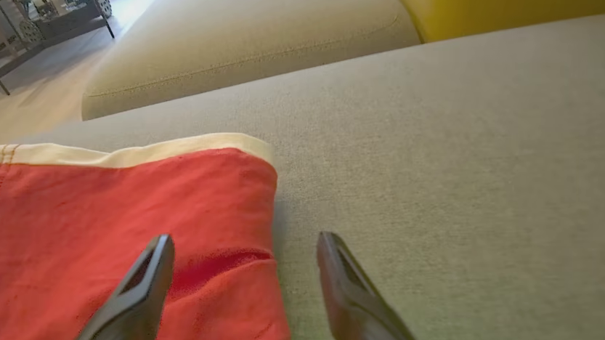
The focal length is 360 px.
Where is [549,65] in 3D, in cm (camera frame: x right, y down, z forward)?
(17.8, -7.5, 30.0)

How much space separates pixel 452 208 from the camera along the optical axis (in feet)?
0.630

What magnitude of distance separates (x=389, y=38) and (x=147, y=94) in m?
0.370

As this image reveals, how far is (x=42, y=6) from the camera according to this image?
252.2 cm

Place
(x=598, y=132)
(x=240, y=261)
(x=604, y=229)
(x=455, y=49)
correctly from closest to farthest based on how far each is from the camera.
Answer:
(x=240, y=261) → (x=604, y=229) → (x=598, y=132) → (x=455, y=49)

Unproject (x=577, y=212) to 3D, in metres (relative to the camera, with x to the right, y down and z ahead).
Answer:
(0.124, 0.020, 0.182)

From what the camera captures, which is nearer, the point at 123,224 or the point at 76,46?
the point at 123,224

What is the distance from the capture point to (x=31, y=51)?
1.952 metres

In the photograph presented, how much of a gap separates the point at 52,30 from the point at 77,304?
310.9cm

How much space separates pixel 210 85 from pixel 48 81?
1.787 metres

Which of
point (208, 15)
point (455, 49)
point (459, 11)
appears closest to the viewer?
point (455, 49)

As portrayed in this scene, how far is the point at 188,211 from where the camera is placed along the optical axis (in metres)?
0.152

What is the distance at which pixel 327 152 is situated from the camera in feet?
0.795

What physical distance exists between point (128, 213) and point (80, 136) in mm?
244

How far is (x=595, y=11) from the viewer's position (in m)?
0.481

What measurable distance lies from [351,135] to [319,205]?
7.0cm

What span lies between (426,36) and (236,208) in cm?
51.4

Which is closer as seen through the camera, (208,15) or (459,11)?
(459,11)

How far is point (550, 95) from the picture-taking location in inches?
10.36

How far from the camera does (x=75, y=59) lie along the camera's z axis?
198.3cm

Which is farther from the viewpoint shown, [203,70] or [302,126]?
[203,70]

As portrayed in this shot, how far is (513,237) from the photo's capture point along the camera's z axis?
0.575 ft

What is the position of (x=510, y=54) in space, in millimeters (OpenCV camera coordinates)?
(163, -90, 324)
